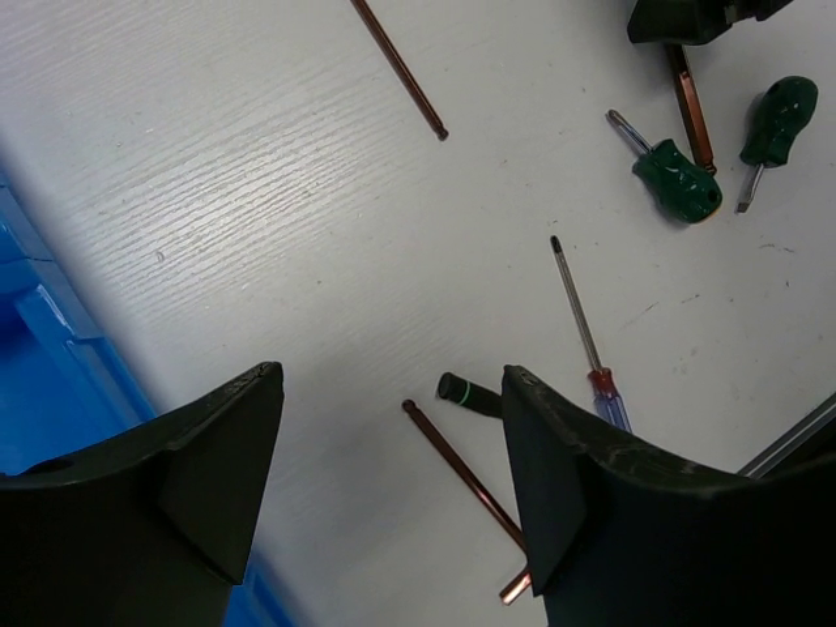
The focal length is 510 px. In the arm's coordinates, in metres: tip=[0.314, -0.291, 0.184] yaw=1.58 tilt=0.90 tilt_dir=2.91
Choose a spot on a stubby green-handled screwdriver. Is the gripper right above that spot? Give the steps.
Stubby green-handled screwdriver: at (785, 110)
Where the gripper would land: (322, 341)
Gap right in the image ≈ 0.317 m
Gap up in the image ≈ 0.158 m
Image right, in the arm's axes = (cos(yaw), sin(yaw)) = (cos(1.58), sin(1.58)) = (-0.009, 1.000)
Image up, in the arm's axes = (-sin(yaw), cos(yaw)) = (-1.000, -0.009)
Move = gap right × image right + gap up × image up = 0.317 × (-0.009, 1.000) + 0.158 × (-1.000, -0.009) = (-0.161, 0.316) m
Goal = tip + move = (0.314, -0.291) + (-0.161, 0.316) = (0.153, 0.025) m
Distance to move = √((-0.161)² + 0.316²) = 0.355 m
Lined up (within 0.02 m)? 0.355 ≥ 0.02, so no
